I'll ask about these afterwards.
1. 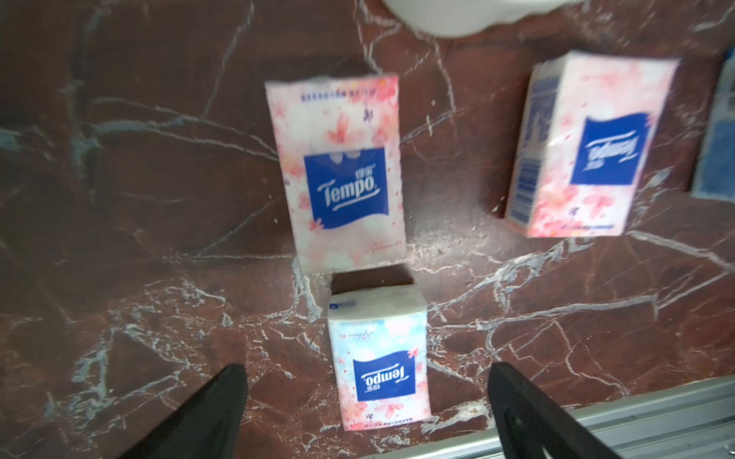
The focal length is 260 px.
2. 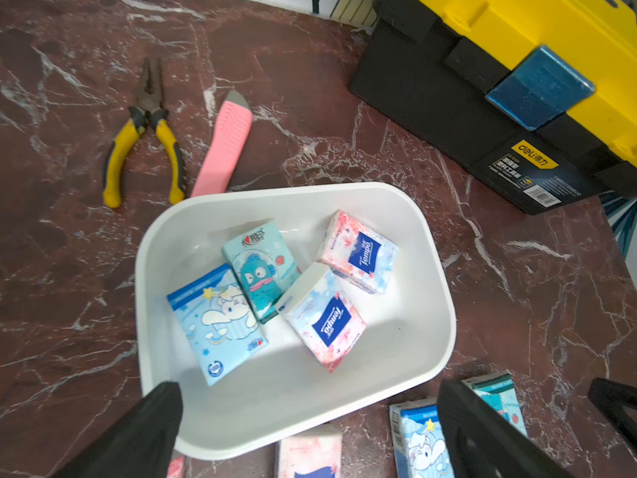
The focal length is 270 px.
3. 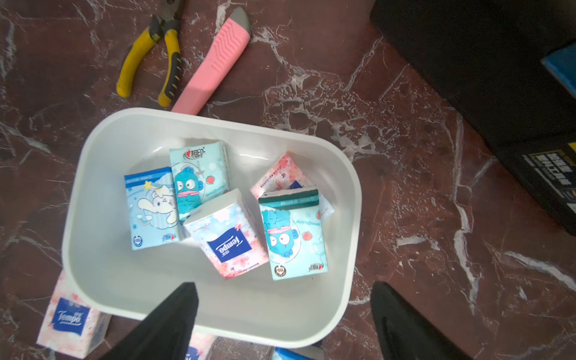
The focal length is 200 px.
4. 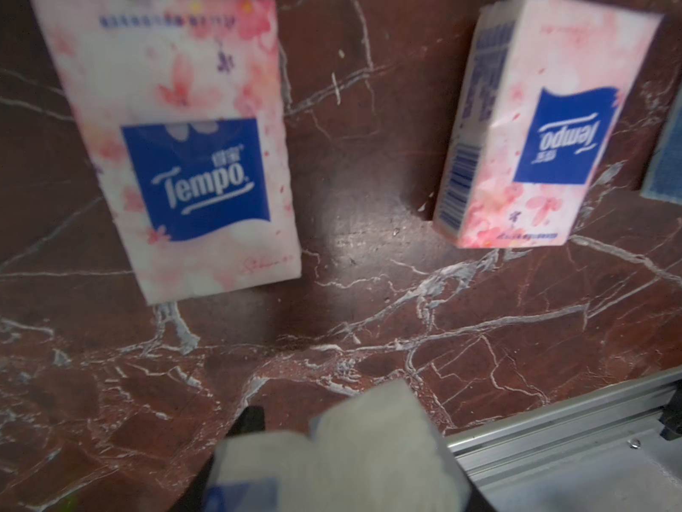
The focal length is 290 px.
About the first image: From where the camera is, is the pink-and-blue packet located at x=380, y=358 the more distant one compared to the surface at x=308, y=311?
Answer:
No
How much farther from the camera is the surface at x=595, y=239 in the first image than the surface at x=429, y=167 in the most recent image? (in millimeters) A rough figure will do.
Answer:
38 millimetres
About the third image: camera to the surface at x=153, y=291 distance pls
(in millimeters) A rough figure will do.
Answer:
Around 193 millimetres
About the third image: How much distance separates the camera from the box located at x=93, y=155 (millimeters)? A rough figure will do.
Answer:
Around 179 millimetres
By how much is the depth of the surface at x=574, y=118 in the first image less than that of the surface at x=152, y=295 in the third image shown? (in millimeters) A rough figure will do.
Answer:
79 millimetres
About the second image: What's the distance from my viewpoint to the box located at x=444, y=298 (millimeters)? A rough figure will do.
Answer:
Around 253 millimetres
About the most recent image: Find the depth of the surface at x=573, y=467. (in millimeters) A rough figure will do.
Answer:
Around 274 millimetres
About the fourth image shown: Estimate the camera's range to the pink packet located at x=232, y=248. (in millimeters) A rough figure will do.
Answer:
Around 87 millimetres
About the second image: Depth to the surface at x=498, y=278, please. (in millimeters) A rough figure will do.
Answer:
Around 366 millimetres
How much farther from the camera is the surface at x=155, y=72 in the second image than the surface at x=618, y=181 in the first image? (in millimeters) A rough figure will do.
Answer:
158 millimetres
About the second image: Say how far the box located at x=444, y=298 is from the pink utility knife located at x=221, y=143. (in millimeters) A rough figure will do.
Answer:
Around 257 millimetres
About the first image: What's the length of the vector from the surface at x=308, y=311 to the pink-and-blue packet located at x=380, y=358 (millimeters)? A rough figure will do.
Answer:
Around 50 millimetres
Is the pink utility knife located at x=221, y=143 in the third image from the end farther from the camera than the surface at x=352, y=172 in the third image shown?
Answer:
Yes
